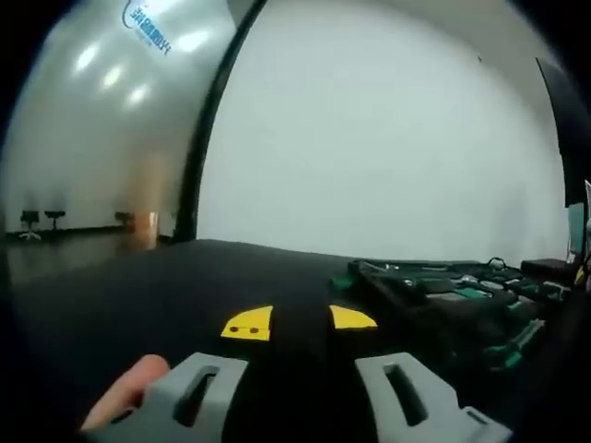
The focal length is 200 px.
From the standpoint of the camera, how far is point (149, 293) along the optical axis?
0.16 meters

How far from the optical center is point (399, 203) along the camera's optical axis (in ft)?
2.06

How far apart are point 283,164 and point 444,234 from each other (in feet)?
2.25

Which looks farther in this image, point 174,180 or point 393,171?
point 393,171

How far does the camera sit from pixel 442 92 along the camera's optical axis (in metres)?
0.60

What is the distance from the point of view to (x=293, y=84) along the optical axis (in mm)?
618

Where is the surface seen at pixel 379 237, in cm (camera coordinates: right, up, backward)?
(27.3, -5.7, -63.3)

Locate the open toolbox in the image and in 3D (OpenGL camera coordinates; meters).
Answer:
(444, 291), at (0.205, -0.099, -0.207)

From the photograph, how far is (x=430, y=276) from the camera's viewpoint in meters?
0.28

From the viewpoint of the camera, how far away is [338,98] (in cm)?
61.9

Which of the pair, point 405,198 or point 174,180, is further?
point 405,198

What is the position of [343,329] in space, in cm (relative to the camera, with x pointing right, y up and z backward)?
(2.1, -5.1, -8.1)

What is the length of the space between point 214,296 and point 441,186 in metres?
0.82

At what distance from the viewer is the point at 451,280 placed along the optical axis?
0.26 metres

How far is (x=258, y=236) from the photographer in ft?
2.09

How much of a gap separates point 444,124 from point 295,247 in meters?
0.84

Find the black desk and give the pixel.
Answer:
(138, 285)

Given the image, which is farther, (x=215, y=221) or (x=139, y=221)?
(x=215, y=221)

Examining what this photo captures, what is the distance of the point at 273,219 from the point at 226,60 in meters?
0.72
